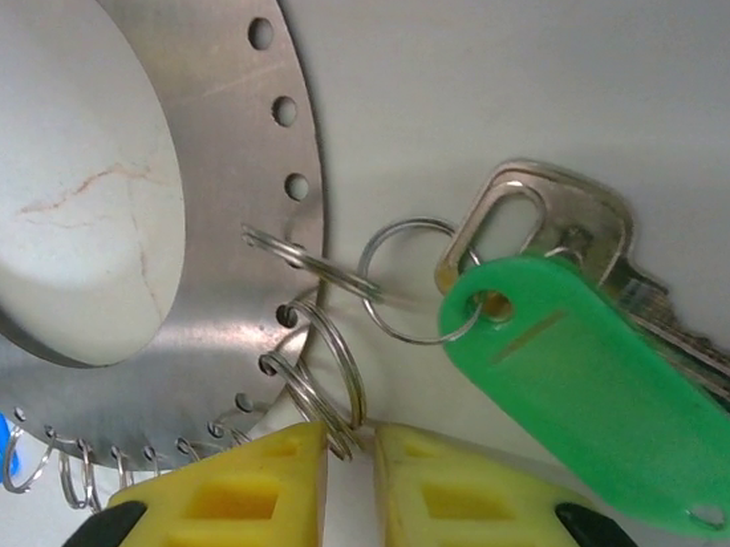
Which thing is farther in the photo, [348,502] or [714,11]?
[348,502]

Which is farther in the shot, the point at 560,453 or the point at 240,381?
the point at 240,381

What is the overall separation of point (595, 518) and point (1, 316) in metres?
0.142

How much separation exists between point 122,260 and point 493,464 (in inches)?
3.17

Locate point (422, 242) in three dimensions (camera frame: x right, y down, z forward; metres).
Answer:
(0.008, -0.005, 0.077)

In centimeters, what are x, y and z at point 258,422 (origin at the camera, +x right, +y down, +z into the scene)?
(-2.2, 3.0, 10.6)

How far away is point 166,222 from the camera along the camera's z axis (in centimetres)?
9.7

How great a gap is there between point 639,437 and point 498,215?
3.5cm

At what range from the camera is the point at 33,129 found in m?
0.103

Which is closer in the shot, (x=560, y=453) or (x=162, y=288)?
(x=560, y=453)

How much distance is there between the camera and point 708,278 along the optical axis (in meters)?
0.064

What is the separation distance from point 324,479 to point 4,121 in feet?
0.323

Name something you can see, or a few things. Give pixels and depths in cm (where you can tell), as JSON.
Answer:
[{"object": "green key", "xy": [600, 396], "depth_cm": 7.0}, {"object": "small ring", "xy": [348, 381]}, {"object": "keyring", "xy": [303, 259]}]

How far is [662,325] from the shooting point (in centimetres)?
6.7

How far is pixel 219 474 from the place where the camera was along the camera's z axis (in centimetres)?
7.1

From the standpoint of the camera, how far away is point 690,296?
0.215 ft

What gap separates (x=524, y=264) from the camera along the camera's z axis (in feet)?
0.222

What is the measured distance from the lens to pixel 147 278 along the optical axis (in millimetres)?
105
